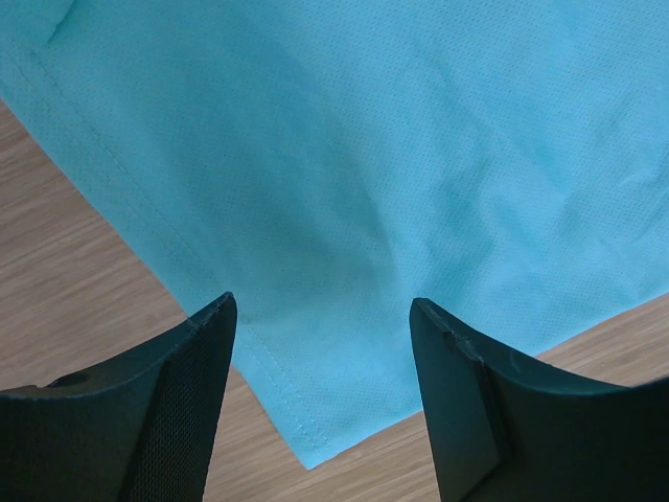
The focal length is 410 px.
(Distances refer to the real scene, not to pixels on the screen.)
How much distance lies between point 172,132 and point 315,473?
18.1cm

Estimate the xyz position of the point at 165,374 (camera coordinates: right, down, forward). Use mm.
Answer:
(-34, 25, 83)

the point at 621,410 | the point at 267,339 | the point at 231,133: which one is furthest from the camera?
the point at 267,339

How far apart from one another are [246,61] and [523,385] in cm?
12.1

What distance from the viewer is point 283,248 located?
6.29 inches

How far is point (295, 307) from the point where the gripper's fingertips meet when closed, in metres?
0.03

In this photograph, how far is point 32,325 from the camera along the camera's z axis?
0.16 m

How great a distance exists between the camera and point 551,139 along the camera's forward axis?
157 millimetres

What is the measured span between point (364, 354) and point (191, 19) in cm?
14.5

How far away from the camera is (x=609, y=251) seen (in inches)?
7.20

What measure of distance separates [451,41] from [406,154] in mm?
40

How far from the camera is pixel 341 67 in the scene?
0.446 ft

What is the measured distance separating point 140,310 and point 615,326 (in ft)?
0.73

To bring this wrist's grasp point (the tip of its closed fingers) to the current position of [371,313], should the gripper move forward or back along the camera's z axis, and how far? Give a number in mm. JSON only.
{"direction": "forward", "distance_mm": 29}

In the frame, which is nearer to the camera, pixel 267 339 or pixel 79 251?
pixel 79 251

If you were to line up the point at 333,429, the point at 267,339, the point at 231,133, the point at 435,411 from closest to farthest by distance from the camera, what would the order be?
the point at 435,411 → the point at 231,133 → the point at 267,339 → the point at 333,429

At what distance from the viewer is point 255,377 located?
18.4cm

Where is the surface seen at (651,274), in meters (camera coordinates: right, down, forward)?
(0.150, 0.010, 0.192)

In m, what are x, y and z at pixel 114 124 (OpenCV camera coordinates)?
(-0.073, -0.042, 0.134)

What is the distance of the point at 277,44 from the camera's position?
130 mm

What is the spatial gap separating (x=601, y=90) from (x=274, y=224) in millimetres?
132

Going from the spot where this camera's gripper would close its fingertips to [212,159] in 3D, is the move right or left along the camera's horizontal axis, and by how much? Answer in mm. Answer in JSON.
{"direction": "left", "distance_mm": 39}

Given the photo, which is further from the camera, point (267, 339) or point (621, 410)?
point (267, 339)

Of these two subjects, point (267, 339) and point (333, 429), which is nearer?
point (267, 339)

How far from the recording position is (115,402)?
6.3cm

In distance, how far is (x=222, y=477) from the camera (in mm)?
207

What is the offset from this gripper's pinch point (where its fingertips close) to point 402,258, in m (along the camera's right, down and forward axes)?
(0.031, -0.016, 0.020)
